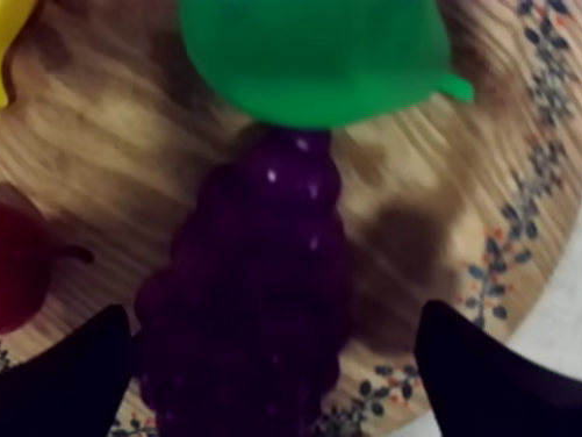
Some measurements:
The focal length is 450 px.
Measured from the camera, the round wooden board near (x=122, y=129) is 140 millimetres away.
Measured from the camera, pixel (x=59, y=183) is 145 millimetres away.
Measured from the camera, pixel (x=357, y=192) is 136 millimetres away.
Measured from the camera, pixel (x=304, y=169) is 114 millimetres away.
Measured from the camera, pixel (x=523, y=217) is 133 millimetres away.
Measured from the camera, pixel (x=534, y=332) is 157 millimetres away.
